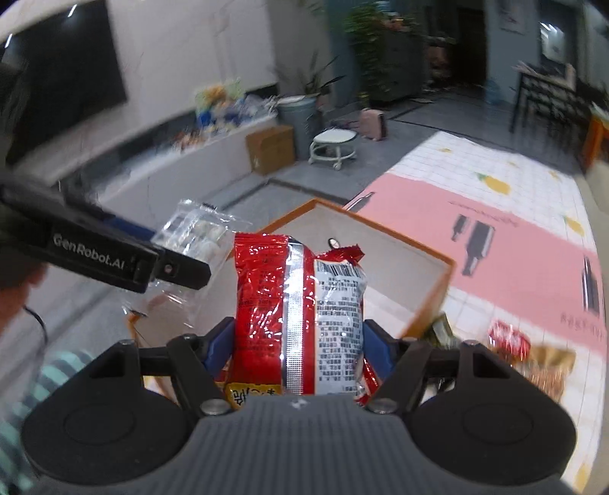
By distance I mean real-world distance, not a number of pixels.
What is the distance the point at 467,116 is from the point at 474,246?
3127 millimetres

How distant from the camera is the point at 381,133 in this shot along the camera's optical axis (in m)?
1.914

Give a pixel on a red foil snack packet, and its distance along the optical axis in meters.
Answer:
(301, 308), 0.128 meters

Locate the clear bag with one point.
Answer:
(190, 232)

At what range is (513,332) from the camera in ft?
0.909

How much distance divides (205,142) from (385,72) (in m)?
2.119

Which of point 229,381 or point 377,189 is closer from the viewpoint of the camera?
point 229,381

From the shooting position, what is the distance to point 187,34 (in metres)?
1.238

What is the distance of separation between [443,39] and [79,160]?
5.787 metres

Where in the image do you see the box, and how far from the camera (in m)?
(443, 282), 0.272 m

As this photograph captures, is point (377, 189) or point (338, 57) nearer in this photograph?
point (377, 189)

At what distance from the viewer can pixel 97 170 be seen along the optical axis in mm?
1281

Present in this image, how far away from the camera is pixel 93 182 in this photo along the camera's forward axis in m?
1.282

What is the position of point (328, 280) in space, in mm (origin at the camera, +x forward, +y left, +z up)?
(137, -13, -11)

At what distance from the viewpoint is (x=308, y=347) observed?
0.120 m

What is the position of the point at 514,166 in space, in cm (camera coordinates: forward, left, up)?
(66.3, -65.4, 27.6)

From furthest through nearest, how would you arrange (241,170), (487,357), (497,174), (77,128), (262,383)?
(241,170)
(77,128)
(497,174)
(262,383)
(487,357)

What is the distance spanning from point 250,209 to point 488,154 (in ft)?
3.552

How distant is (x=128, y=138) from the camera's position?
4.367 ft

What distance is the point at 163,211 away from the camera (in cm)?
139.8
